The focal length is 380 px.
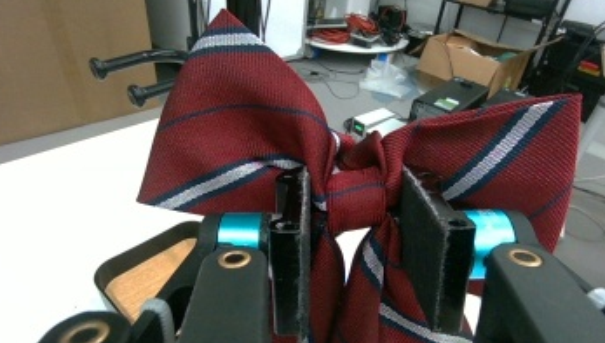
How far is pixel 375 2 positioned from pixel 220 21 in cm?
346.3

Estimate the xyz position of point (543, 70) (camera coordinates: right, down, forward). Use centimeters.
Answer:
(149.3, -62.7, 230.5)

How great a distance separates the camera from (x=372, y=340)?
0.09m

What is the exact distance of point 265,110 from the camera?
100 millimetres

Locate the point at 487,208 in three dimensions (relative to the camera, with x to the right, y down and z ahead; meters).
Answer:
(0.045, 0.009, 0.090)

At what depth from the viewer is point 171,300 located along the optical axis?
6.9 centimetres

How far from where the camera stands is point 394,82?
8.215 feet

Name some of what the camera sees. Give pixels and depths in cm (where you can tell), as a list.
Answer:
- striped red bow tie (356,176)
- tray (142,270): 32.3 cm

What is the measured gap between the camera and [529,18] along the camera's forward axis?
237.9 centimetres

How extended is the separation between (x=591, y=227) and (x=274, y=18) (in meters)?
1.91

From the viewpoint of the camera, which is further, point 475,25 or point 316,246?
point 475,25

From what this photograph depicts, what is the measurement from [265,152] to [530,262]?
6.8cm

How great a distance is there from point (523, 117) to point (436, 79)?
8.383ft

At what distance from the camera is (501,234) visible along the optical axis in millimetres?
75

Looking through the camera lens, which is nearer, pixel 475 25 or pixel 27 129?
pixel 27 129

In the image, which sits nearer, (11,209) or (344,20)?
(11,209)

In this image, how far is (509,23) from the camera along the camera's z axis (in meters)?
2.62

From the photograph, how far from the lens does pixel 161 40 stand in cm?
218.4
